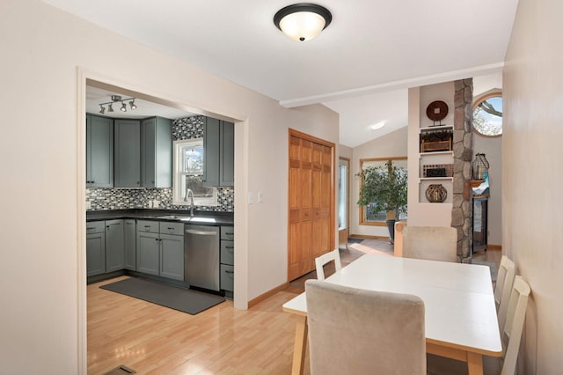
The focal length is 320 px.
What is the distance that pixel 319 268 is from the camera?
2051 millimetres

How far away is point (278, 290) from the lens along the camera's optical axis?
13.2 ft

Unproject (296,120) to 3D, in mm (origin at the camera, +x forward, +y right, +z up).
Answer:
(4398, 214, 934)

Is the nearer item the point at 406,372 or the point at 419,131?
the point at 406,372

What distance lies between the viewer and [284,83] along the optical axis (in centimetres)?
329

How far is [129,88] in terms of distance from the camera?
2307mm

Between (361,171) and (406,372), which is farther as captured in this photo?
(361,171)

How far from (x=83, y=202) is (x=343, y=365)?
1807mm

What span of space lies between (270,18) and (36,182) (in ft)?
5.61

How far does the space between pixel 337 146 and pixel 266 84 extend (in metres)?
2.55

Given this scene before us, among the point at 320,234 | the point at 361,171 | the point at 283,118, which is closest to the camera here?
the point at 283,118

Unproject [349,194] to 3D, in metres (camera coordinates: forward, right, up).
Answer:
(8.53, 1.84, -0.20)

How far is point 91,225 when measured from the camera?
438cm

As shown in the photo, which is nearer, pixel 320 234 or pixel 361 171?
pixel 320 234

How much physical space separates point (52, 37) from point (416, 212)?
184 inches

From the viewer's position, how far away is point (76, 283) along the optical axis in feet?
6.55

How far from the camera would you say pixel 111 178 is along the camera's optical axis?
16.7 feet

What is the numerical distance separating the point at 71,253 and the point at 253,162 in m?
2.00

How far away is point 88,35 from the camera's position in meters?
2.07

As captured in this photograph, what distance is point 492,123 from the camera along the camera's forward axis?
6930 millimetres

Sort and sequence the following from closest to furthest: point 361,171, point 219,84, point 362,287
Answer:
1. point 362,287
2. point 219,84
3. point 361,171

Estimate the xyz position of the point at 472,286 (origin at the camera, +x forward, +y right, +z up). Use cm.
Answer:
(191, 115, -60)

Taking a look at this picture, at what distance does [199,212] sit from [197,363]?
108 inches
